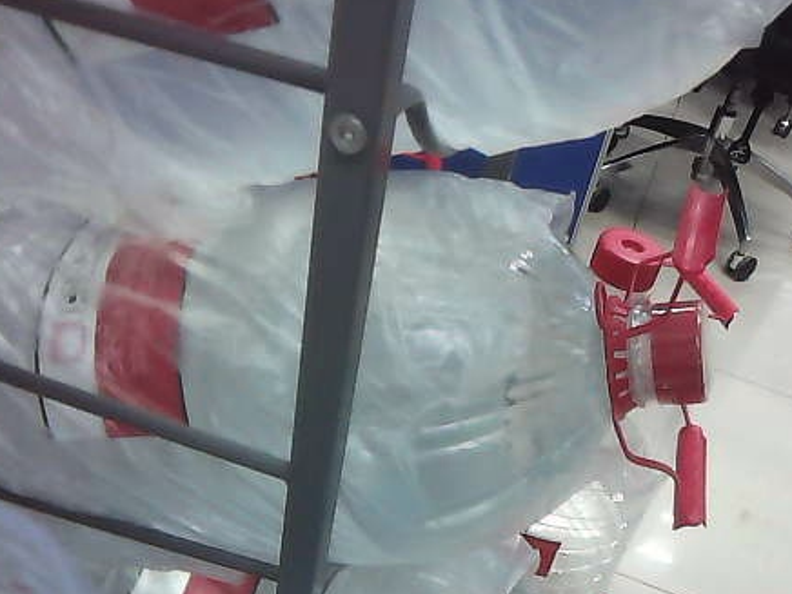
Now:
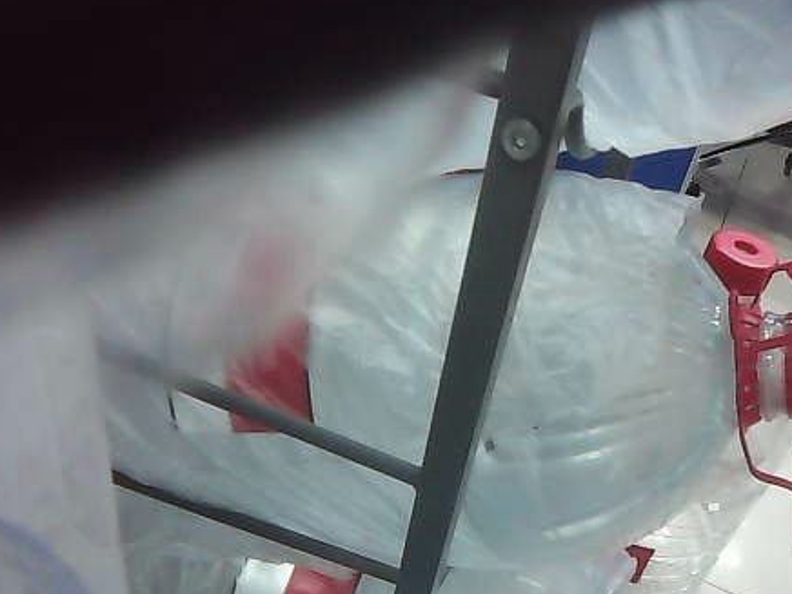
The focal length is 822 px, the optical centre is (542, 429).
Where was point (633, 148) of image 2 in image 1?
[487, 147]
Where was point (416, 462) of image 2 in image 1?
[287, 457]
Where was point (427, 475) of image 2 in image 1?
[296, 469]
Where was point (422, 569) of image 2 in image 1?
[303, 565]
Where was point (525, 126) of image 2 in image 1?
[352, 121]
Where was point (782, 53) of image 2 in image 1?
[602, 53]
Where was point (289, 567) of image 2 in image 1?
[184, 576]
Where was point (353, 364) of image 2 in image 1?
[224, 364]
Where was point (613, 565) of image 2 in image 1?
[515, 558]
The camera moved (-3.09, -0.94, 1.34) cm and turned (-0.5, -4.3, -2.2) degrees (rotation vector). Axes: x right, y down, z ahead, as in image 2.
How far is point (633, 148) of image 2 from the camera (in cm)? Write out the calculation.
Same point in image 1: (487, 147)
Lens distortion: small
With the camera's turn undone = (487, 147) rotated by (0.5, 4.3, 2.2) degrees = (560, 139)
Disparity in x = 560 − 633 = -73 px
Pixels from centre = 560 − 542 = 18 px
Depth = (focal length × move right − pixels from centre × move ahead) / disparity = (822 × (-3.09) − 18 × 1.34) / (-73) = (-2539.98 − 24.12) / (-73) = -2564.1 / (-73) = 35.1 cm
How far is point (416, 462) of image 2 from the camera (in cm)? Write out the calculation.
Same point in image 1: (287, 457)
Lens distortion: small
With the camera's turn undone = (287, 457) rotated by (0.5, 4.3, 2.2) degrees = (353, 441)
Disparity in x = 353 − 416 = -63 px
Pixels from centre = 353 − 542 = -189 px
Depth = (focal length × move right − pixels from centre × move ahead) / disparity = (822 × (-3.09) − (-189) × 1.34) / (-63) = (-2539.98 − (-253.26)) / (-63) = -2286.72 / (-63) = 36.3 cm
